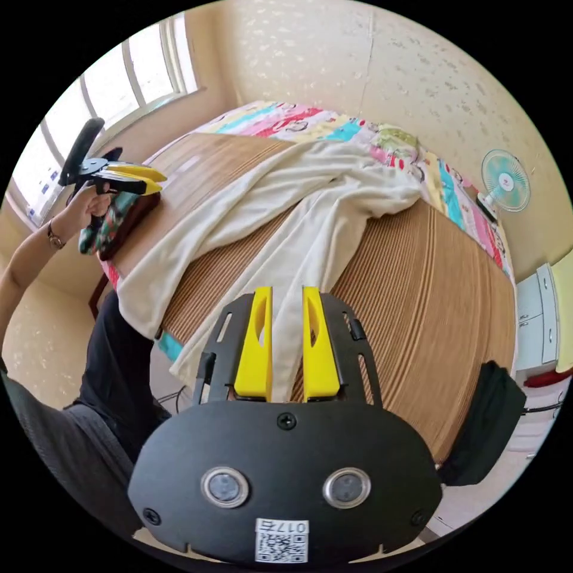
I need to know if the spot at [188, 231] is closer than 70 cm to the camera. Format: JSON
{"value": true}

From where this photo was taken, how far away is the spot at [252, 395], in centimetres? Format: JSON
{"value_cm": 5.9}

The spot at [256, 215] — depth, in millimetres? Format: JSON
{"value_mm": 350}

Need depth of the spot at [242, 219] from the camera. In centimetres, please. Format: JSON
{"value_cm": 34.7}

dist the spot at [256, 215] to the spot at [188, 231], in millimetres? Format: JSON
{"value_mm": 166}

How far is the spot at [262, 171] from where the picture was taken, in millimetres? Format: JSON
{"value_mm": 397}

